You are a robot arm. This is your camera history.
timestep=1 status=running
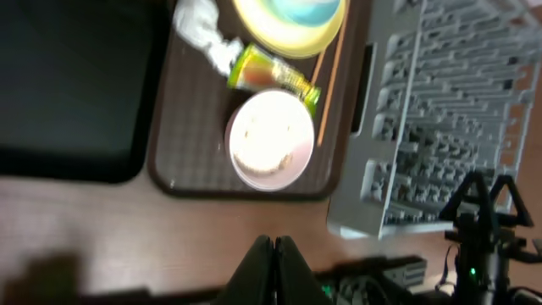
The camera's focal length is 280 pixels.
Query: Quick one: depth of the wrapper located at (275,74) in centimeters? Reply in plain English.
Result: Around 36.7cm.
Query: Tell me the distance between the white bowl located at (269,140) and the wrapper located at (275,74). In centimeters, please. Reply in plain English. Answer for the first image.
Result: About 8.7cm.
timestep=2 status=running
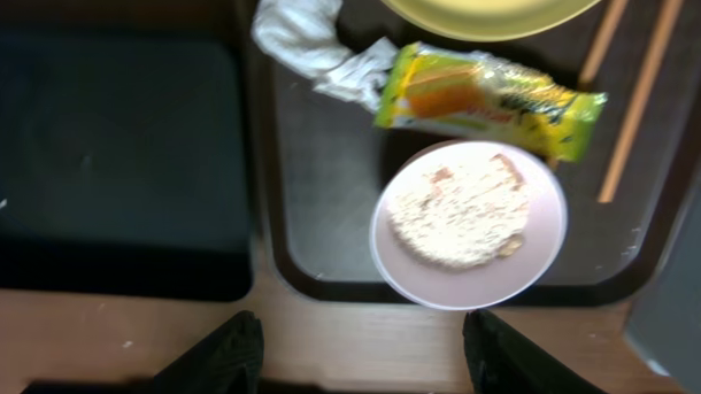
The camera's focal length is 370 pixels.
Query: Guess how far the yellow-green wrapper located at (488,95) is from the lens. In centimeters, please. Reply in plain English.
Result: It's about 23.5cm away.
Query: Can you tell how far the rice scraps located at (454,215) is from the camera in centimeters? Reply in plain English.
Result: 26.5cm from the camera.
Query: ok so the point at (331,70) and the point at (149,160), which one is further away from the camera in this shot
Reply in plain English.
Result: the point at (149,160)
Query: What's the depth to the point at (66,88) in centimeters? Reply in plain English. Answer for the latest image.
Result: 25.8cm from the camera.
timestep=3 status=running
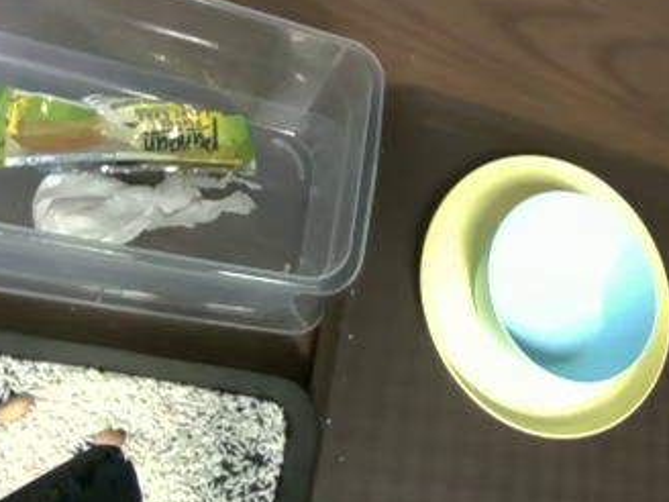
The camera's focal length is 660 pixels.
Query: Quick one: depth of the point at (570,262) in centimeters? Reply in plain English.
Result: Roughly 43.8cm.
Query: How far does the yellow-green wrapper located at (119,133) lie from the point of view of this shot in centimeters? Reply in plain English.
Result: The camera is 37.6cm from the yellow-green wrapper located at (119,133).
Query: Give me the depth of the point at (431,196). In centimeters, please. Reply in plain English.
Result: About 43.5cm from the camera.
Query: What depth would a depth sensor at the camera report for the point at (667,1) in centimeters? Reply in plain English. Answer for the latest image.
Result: The point at (667,1) sits about 54.8cm away.
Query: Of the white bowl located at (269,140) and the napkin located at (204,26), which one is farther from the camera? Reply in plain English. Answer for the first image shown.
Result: The white bowl sits farther back.
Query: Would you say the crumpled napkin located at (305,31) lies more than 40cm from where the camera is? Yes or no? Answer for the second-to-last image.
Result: no
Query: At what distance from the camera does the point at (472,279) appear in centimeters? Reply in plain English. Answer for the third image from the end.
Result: The point at (472,279) sits about 37.0cm away.
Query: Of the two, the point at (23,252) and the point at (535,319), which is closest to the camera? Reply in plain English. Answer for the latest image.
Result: The point at (23,252) is closer.
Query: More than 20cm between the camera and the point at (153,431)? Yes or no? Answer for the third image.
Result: yes
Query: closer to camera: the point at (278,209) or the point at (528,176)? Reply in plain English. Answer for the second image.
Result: The point at (528,176) is in front.
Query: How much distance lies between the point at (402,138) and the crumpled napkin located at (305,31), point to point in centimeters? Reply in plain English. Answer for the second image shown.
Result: approx 9.3cm
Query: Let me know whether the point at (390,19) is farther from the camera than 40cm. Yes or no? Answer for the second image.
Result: no
